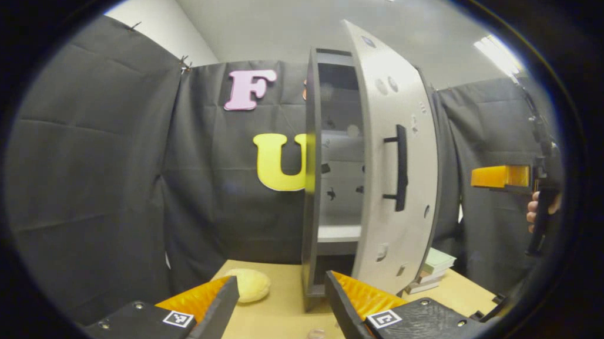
### Am I right that the point at (277, 233) is closer to the camera than the point at (249, 72), or not?
Yep

### Which is farther away in this picture, the point at (167, 277) or the point at (182, 103)?
The point at (182, 103)

### Find the distance between the point at (277, 273) and the camera.
769 mm

### Is it more than 600 mm from the camera to the point at (271, 68)?
Yep

### Tell me the distance between the camera and the point at (232, 65).
1044 mm

### How far are the point at (232, 65) and the point at (167, 277) from each other?
1543 mm

